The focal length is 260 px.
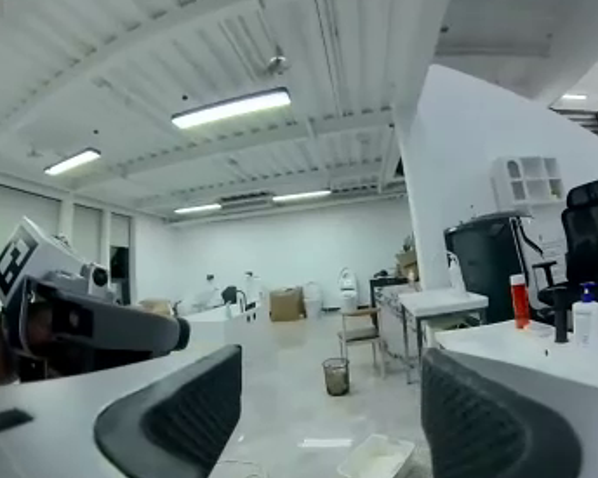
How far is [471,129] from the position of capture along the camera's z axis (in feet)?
9.991

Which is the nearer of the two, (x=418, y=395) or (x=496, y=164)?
(x=418, y=395)

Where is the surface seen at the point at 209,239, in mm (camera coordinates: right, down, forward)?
(-2138, 12, 6154)

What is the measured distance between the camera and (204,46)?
6.011 feet

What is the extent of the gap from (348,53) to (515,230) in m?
2.130

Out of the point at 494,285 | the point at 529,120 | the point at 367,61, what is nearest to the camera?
the point at 494,285

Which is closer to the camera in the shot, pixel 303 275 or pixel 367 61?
pixel 367 61

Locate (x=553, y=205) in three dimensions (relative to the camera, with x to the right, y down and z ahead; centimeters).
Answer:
(340.9, -39.8, 258.1)

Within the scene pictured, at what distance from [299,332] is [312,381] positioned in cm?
219.2

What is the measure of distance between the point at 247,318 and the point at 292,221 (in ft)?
9.057

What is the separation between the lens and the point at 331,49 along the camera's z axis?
1.989 metres

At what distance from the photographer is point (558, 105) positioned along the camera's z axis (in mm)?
4460

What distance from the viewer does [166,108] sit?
2.614 metres

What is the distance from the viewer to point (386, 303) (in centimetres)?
249.9

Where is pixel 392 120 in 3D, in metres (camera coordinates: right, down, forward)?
(1.151, -1.482, 2.955)

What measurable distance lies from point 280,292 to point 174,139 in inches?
148.26

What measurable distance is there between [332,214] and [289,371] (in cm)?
369.3

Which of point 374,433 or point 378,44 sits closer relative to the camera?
point 374,433

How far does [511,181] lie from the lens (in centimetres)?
266.9

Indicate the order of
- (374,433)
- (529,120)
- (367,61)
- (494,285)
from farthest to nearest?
(529,120) → (367,61) → (494,285) → (374,433)

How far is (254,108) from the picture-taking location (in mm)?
2257

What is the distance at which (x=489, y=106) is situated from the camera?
3.034 meters

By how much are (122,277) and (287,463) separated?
220.46 inches
